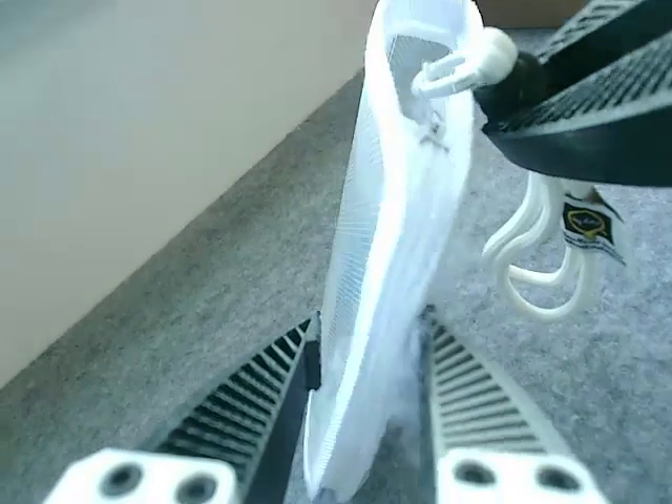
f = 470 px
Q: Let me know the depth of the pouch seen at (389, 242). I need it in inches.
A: 4.4
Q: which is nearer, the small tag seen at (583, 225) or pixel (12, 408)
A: small tag seen at (583, 225)
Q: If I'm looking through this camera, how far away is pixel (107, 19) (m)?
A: 0.413
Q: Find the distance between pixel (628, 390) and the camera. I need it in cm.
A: 22.7
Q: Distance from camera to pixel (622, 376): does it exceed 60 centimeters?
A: Nope.
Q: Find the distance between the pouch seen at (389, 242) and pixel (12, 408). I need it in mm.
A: 465
